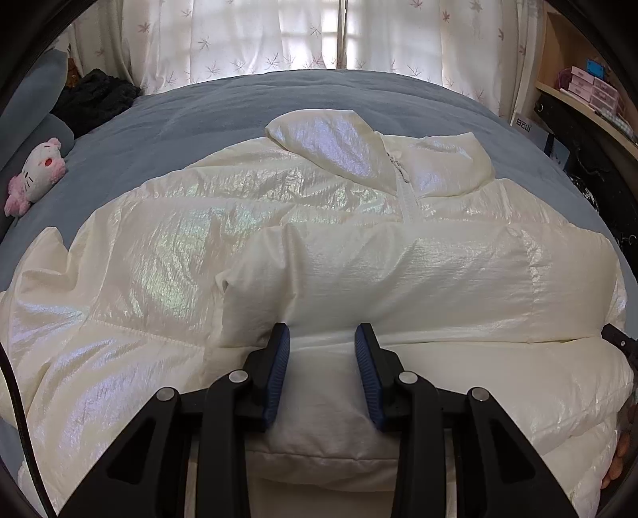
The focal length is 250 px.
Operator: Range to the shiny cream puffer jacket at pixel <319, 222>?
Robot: Roughly 0.137 m from the viewpoint.
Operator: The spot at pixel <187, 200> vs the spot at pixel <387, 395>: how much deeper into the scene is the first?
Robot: Just about 0.075 m.
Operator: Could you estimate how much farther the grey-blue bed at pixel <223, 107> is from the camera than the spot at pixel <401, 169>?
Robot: Something like 0.201 m.
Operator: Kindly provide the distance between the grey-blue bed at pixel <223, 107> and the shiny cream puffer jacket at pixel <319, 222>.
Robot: It's about 0.420 m.
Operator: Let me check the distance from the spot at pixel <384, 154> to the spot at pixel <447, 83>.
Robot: I get 1.035 m.
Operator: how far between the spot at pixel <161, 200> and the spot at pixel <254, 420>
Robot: Straight line: 0.156 m.
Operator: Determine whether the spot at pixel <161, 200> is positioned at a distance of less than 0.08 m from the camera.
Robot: no
